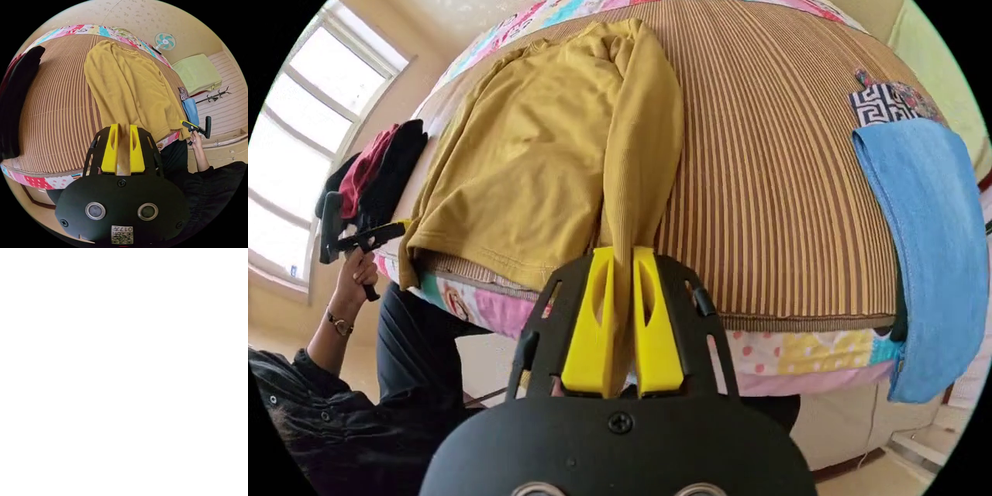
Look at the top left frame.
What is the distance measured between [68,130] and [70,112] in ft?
0.163

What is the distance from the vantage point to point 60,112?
15.1 centimetres

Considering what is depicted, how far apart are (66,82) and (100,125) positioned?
0.194 metres

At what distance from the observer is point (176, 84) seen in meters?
0.724

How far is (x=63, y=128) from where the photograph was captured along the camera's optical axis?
148 mm

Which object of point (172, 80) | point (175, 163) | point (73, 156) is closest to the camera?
point (73, 156)

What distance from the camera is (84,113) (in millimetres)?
183

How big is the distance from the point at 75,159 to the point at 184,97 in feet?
3.375

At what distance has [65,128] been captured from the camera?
0.499 feet

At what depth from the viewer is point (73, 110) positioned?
0.170 metres

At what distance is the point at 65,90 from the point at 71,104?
5.9 cm

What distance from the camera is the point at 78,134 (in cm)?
16.6

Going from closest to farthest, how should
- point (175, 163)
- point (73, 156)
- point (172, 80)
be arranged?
point (73, 156) → point (175, 163) → point (172, 80)

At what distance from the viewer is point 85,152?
16.3cm

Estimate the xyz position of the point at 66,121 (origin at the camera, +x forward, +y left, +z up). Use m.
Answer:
(0.156, 0.154, 0.015)

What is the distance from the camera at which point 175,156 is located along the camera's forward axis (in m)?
0.486

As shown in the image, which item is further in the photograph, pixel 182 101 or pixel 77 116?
pixel 182 101

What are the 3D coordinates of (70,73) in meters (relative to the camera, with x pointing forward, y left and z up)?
(0.182, 0.201, 0.198)

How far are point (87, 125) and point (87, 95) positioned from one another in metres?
0.098

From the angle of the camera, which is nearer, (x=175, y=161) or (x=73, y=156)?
(x=73, y=156)

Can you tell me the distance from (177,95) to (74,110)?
89.0cm

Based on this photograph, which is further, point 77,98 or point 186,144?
point 186,144

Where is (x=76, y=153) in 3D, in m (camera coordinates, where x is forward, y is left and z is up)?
(0.151, 0.121, -0.065)
